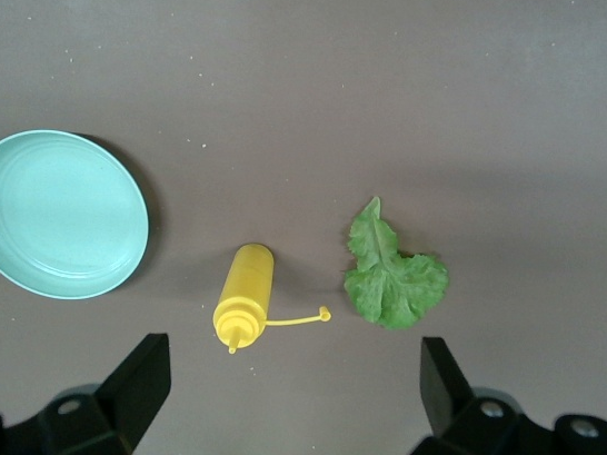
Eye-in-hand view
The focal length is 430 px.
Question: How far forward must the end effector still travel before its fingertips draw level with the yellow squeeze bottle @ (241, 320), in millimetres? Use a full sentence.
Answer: The forward distance from the fingertips along the gripper's pointing direction to the yellow squeeze bottle @ (241, 320) is 205 mm.

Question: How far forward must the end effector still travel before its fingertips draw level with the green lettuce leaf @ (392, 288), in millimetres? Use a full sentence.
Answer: The forward distance from the fingertips along the gripper's pointing direction to the green lettuce leaf @ (392, 288) is 347 mm.

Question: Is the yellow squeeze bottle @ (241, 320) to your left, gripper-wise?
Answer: Yes.

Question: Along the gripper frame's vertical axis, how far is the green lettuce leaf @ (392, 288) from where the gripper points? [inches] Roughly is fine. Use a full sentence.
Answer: For the arm to point straight at the green lettuce leaf @ (392, 288), its up/down shift in the tool frame is 4 in down.

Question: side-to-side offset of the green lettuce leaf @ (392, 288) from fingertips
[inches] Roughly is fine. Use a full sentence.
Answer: The TCP must translate sideways to align with the green lettuce leaf @ (392, 288), by 4 in to the right.

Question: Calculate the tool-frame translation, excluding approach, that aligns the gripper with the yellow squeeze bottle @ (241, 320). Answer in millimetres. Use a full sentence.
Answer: The sideways and vertical offset from the gripper's axis to the yellow squeeze bottle @ (241, 320) is 62 mm to the left and 79 mm down.

